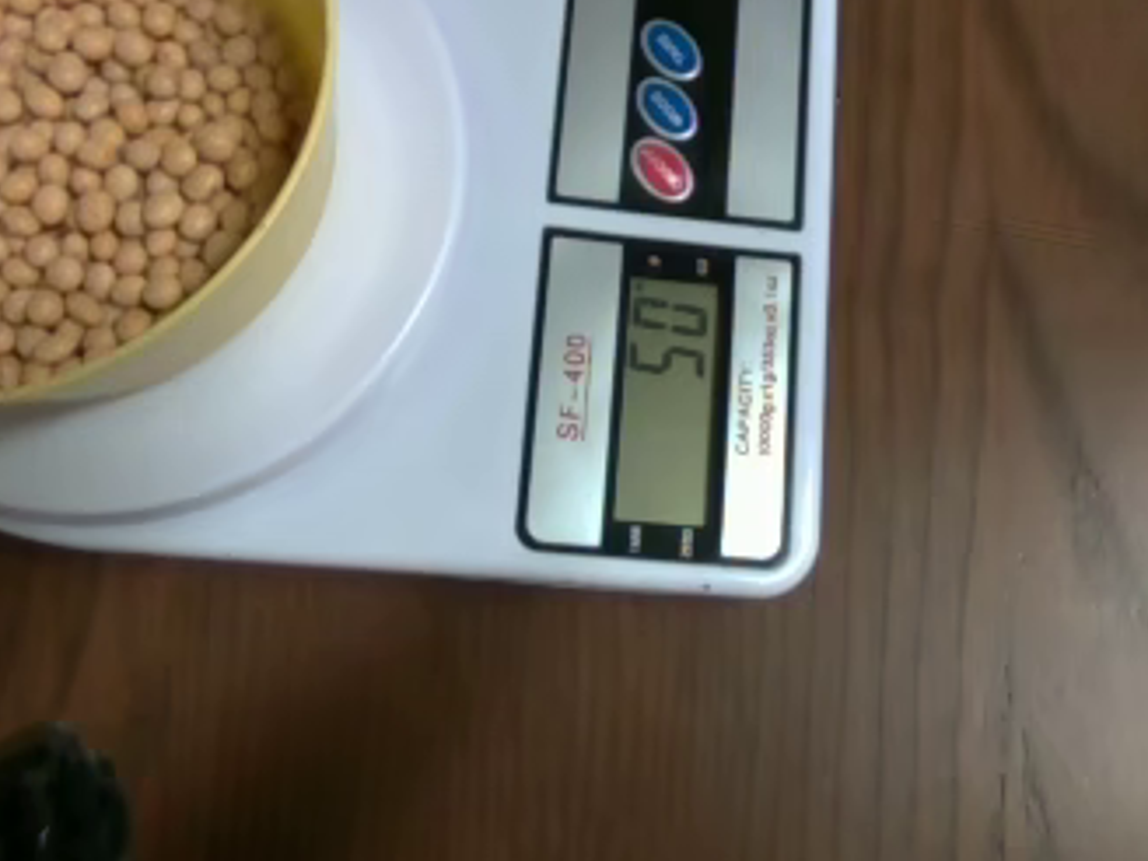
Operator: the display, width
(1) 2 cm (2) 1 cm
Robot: (1)
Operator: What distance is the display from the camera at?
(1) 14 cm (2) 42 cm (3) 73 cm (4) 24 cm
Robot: (4)
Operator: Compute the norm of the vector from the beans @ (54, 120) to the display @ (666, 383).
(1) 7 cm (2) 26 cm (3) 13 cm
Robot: (3)
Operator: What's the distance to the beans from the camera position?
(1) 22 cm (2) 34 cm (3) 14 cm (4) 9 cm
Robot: (1)
